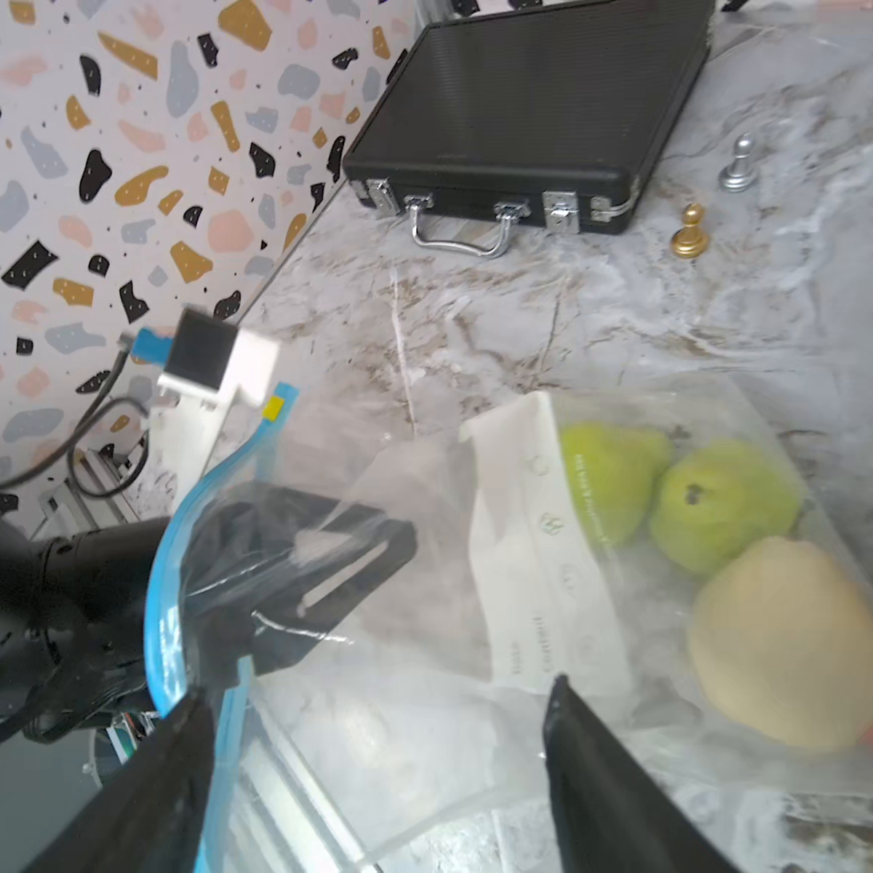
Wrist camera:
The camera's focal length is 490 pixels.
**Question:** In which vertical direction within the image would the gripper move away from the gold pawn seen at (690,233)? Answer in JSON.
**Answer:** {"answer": "down"}

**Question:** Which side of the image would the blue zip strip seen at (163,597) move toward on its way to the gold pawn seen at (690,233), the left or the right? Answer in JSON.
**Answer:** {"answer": "right"}

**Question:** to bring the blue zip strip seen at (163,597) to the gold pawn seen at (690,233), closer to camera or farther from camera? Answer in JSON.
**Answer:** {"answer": "farther"}

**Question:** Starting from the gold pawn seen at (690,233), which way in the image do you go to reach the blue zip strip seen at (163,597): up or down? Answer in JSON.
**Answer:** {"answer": "down"}

